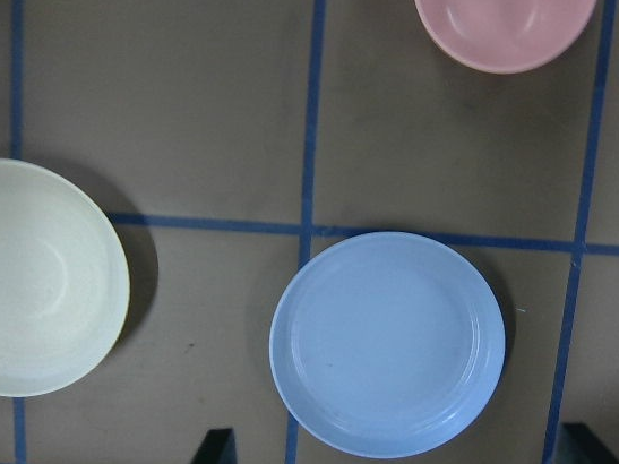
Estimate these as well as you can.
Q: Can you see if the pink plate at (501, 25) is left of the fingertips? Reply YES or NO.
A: NO
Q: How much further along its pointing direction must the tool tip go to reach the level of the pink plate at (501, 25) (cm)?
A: 28.9
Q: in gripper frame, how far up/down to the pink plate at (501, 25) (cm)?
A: 20.7 up
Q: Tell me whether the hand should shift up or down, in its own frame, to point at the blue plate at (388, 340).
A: down
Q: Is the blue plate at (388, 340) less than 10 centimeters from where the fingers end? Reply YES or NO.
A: NO
